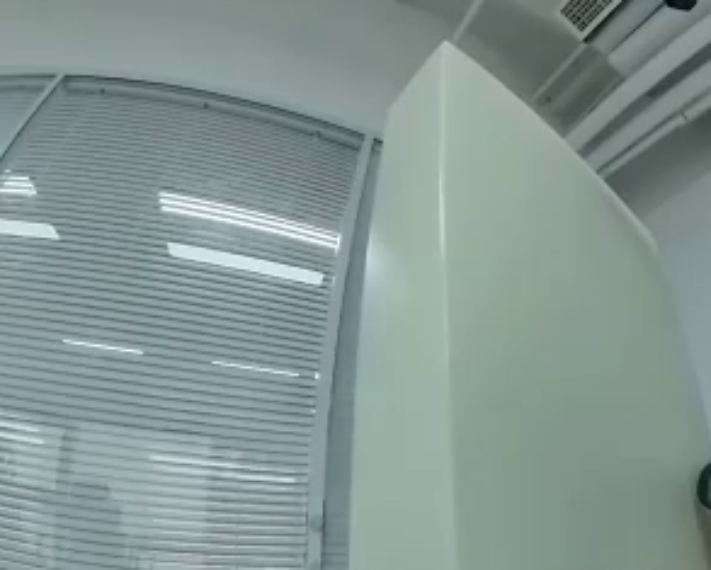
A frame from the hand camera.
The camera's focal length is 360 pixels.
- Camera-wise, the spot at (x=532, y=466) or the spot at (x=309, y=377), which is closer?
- Should be the spot at (x=532, y=466).
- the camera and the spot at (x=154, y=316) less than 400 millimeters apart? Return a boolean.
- false
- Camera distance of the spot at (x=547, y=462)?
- Maybe 75 millimeters.
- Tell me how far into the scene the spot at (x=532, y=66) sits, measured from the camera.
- Roughly 2060 millimeters.
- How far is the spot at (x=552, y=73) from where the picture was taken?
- Close to 2031 millimeters.
